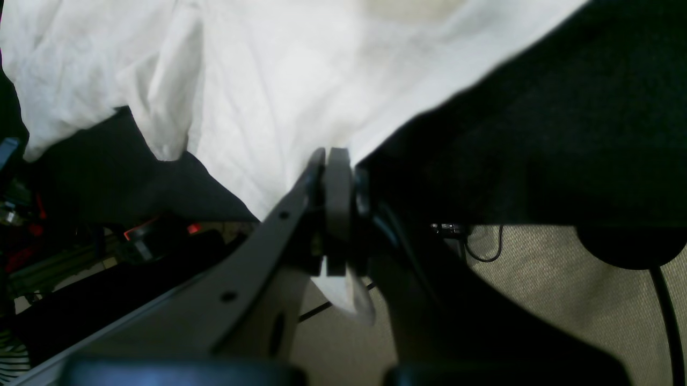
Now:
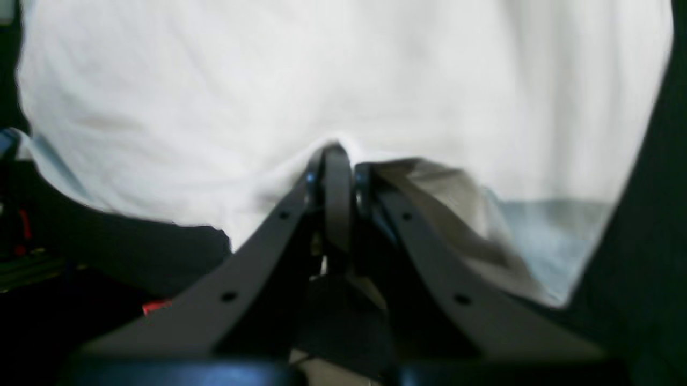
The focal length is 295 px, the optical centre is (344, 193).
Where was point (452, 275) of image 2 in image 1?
on the gripper
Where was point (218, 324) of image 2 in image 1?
on the gripper
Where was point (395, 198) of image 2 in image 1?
on the gripper
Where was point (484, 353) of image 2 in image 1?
on the gripper
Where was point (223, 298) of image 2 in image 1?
on the gripper
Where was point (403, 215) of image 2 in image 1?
on the gripper
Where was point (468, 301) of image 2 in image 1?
on the gripper
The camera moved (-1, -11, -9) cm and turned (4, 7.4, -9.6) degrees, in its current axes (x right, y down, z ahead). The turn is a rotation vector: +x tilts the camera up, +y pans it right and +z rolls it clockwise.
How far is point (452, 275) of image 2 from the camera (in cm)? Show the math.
Same point in image 1: it moves with the camera, so can't triangulate
Estimated depth ≈ 6.4 cm
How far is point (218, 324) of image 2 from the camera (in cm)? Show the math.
Same point in image 1: it moves with the camera, so can't triangulate
Estimated depth ≈ 5.1 cm
